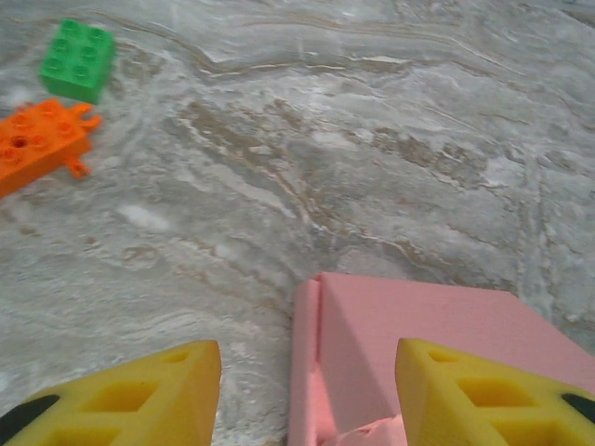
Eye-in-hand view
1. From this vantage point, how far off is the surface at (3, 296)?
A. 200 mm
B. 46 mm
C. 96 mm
A.
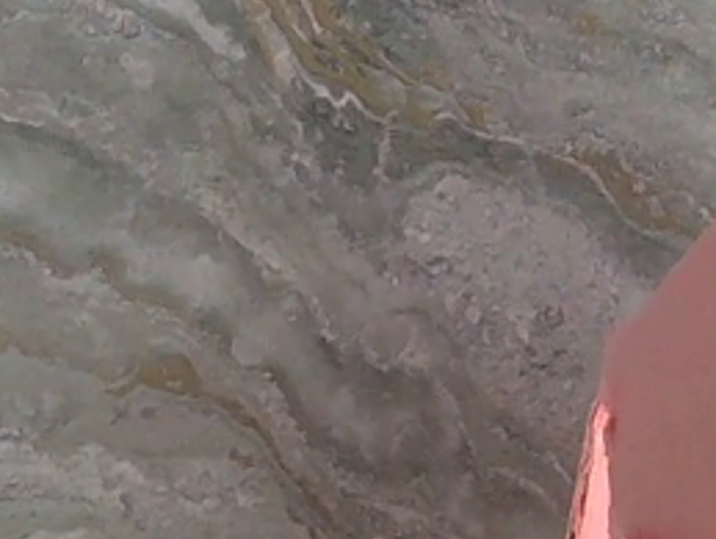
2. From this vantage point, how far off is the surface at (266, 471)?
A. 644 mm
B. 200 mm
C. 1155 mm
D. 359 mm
B.
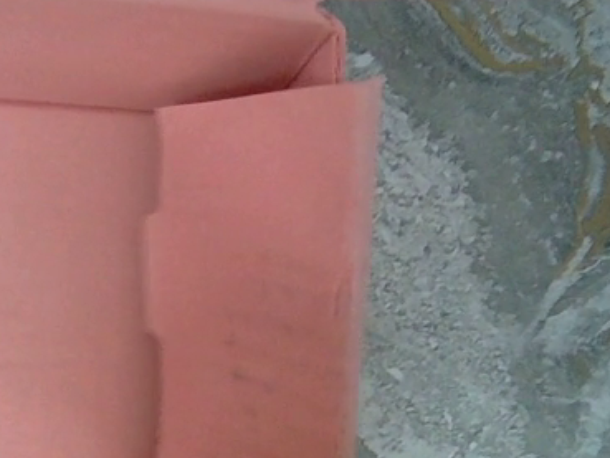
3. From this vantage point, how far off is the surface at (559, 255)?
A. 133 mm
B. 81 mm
A.
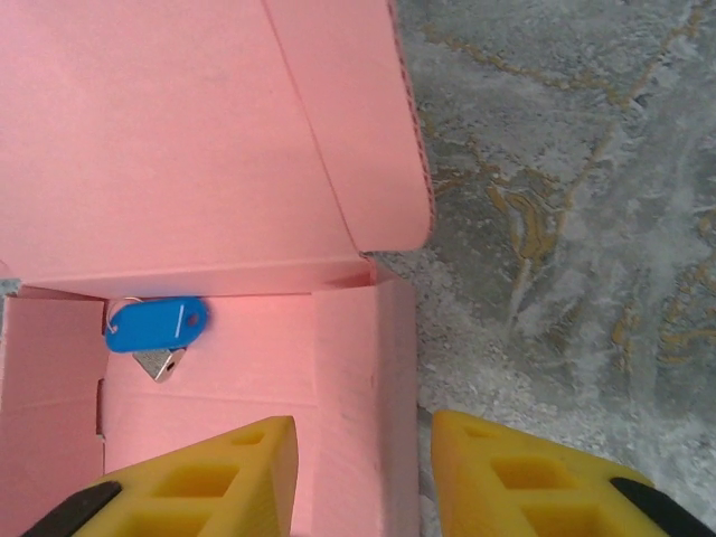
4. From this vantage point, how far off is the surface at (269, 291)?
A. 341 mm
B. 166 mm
B.
